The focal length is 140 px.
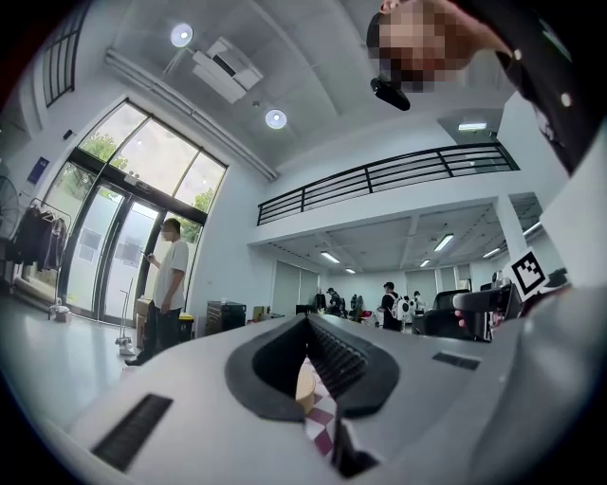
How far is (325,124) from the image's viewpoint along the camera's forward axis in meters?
3.599

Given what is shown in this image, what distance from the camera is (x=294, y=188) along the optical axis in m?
3.704

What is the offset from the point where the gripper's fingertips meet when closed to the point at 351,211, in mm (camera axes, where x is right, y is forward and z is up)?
(799, 2238, 592)

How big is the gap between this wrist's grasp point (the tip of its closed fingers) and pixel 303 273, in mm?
6043

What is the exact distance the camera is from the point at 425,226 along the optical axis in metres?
2.636

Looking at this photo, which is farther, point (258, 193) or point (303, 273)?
point (303, 273)

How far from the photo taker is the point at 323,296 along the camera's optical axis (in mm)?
6133

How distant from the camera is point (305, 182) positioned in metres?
3.565

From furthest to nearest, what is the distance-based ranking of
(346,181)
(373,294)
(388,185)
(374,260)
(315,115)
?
(373,294)
(374,260)
(315,115)
(346,181)
(388,185)

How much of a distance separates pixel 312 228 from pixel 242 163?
315.3cm

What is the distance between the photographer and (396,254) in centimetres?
436.0

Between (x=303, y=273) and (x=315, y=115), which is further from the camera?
(x=303, y=273)

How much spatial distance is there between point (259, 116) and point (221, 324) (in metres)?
5.216

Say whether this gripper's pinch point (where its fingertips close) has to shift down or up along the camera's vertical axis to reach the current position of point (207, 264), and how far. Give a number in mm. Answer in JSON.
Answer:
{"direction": "down", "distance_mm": 419}

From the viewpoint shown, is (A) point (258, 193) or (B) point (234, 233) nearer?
(B) point (234, 233)

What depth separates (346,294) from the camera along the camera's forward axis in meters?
6.564

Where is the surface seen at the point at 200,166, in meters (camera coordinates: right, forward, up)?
(-2.682, 2.953, 1.996)

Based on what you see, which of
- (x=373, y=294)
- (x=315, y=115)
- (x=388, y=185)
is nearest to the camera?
(x=388, y=185)

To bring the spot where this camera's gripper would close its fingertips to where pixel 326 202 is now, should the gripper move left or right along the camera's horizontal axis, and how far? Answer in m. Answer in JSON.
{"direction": "right", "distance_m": 0.482}

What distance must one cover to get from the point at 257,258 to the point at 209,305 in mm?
1887

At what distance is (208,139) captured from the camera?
2.822 m

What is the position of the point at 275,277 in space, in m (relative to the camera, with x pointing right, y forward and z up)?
(-0.934, 4.520, -1.110)

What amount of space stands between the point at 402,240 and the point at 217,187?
201.61 inches

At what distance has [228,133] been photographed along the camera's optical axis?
2881 mm

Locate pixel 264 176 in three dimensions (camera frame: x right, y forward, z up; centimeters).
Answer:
(-136.3, 450.2, 226.5)

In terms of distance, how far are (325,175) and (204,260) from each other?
3386 millimetres

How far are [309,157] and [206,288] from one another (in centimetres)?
426.0
